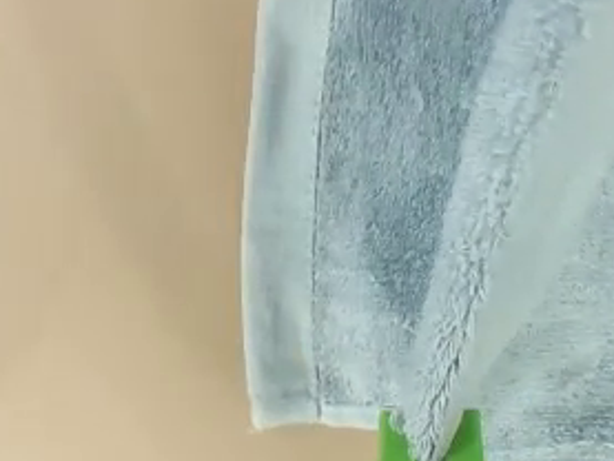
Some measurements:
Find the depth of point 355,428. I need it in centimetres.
roughly 21.4 cm
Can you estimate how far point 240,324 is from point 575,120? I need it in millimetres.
roughly 100 mm
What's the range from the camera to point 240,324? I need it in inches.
roughly 8.3 in
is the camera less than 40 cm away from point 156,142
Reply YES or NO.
YES
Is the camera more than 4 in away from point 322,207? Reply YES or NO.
YES
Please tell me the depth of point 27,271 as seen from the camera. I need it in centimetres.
roughly 22.1 cm
